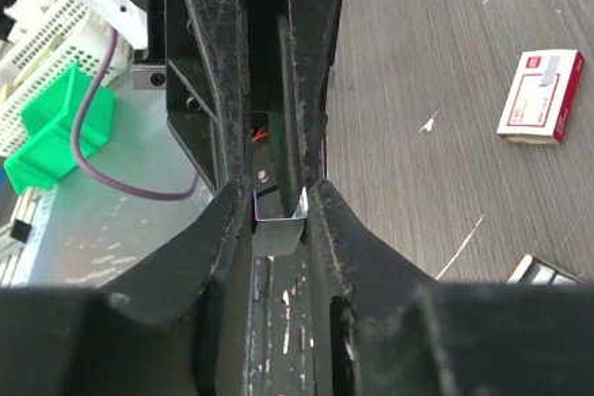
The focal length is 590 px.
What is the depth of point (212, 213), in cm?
11.5
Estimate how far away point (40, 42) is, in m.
1.06
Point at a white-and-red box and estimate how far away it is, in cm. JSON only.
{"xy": [547, 79], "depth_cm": 39.5}
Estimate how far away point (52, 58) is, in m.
0.86
